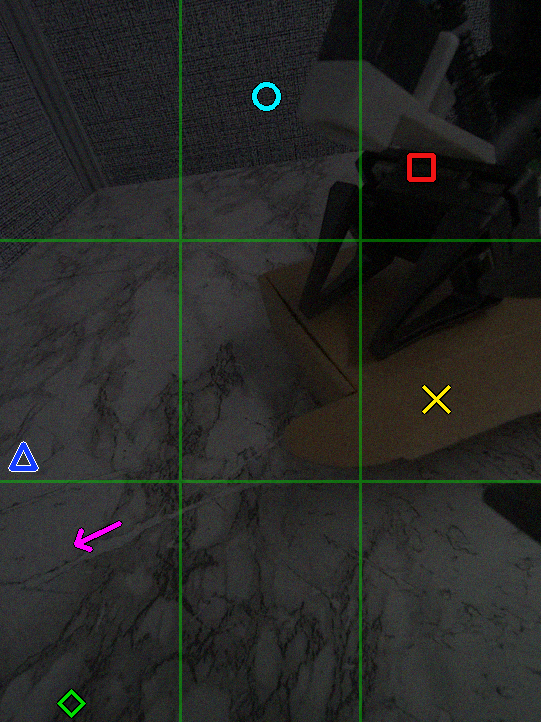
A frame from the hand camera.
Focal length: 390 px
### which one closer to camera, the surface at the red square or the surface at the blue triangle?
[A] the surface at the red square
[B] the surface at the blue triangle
[A] the surface at the red square

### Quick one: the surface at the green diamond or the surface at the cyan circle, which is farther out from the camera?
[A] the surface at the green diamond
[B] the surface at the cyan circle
[B] the surface at the cyan circle

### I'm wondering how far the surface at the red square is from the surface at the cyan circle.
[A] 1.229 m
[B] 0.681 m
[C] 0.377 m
[B] 0.681 m

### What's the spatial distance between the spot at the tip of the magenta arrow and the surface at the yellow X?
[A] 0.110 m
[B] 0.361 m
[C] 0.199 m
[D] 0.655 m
[C] 0.199 m

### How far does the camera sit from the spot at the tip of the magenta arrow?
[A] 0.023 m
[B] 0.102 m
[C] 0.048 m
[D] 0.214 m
[D] 0.214 m

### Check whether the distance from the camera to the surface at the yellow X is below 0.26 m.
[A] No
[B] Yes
[B] Yes

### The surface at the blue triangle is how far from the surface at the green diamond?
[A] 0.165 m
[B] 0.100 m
[A] 0.165 m

